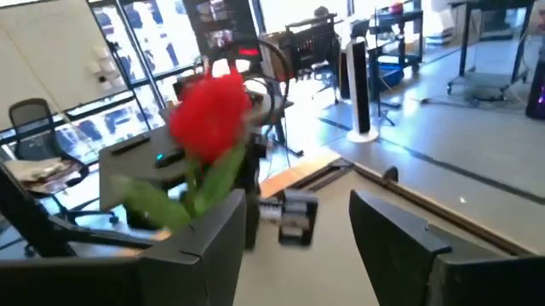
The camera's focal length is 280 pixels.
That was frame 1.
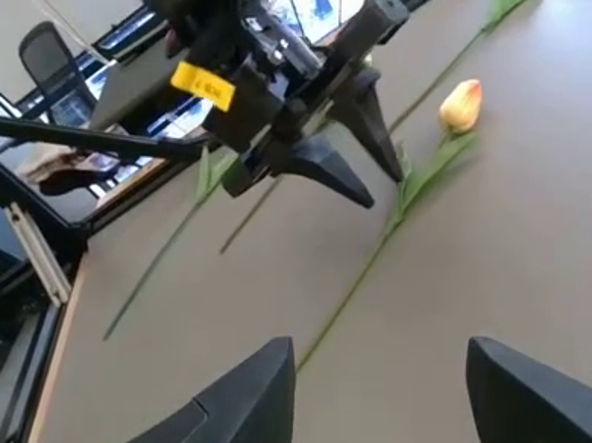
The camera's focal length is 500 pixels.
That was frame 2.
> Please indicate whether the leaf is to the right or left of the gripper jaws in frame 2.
Right.
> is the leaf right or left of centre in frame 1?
Left.
